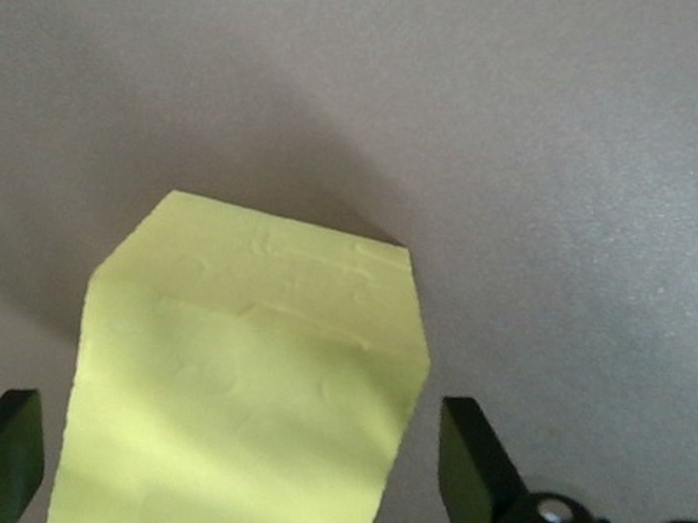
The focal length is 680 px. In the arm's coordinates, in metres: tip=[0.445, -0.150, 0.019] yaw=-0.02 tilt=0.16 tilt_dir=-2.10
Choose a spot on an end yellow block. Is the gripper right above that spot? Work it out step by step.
End yellow block: at (253, 363)
Going straight down, the gripper lands at: (242, 430)
Offset right in the picture ≈ 0.008 m
Offset up in the picture ≈ 0.036 m
Picture right, in the arm's axes = (cos(yaw), sin(yaw)) = (cos(-0.02), sin(-0.02)) = (1.000, -0.020)
Picture up, in the arm's axes = (-sin(yaw), cos(yaw)) = (0.020, 1.000)
Move = offset right · picture right + offset up · picture up = 0.008 · (1.000, -0.020) + 0.036 · (0.020, 1.000) = (0.009, 0.036) m
New position = tip + move = (0.445, -0.150) + (0.009, 0.036) = (0.454, -0.114) m
Distance to move = √(0.009² + 0.036²) = 0.037 m
Lined up (within 0.02 m)? 0.037 ≥ 0.02, so no
